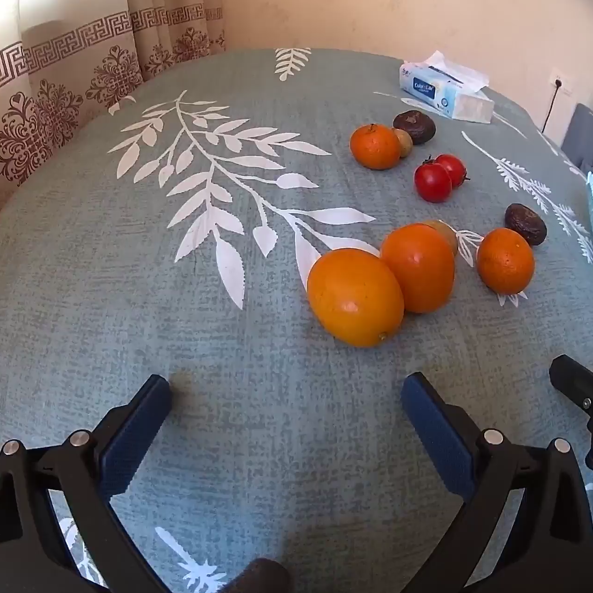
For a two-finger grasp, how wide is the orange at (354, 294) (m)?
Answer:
Just about 0.035 m.
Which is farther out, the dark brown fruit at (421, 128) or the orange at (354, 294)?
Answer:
The dark brown fruit.
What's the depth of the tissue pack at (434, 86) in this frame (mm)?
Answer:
Its depth is about 267 mm.
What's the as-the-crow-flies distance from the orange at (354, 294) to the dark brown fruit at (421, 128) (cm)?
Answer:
Best guess: 21.3 cm.
